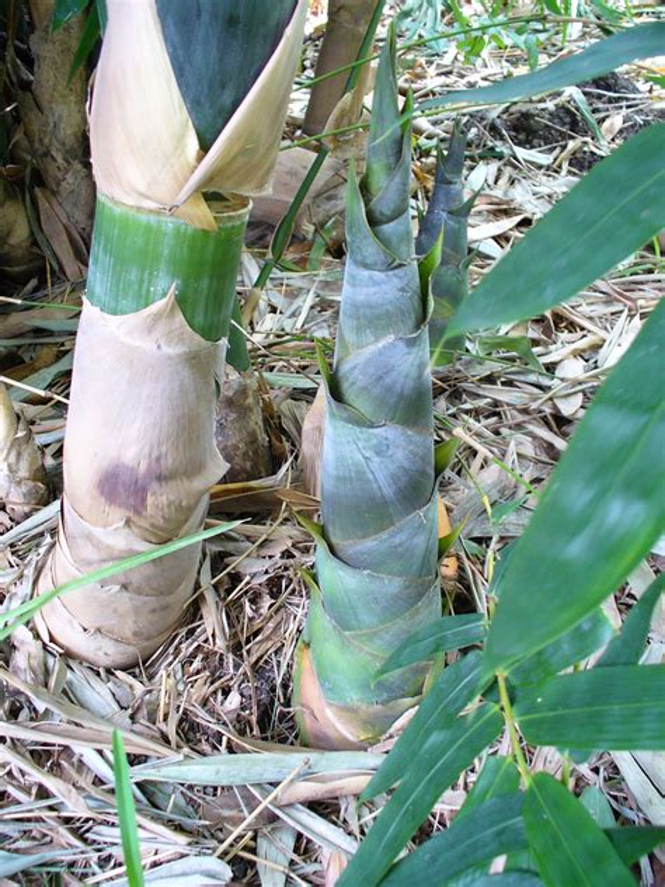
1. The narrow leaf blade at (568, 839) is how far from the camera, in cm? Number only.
68.7
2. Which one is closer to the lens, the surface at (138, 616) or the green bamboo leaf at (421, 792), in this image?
green bamboo leaf at (421, 792)
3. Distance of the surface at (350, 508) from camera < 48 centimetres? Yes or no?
No.
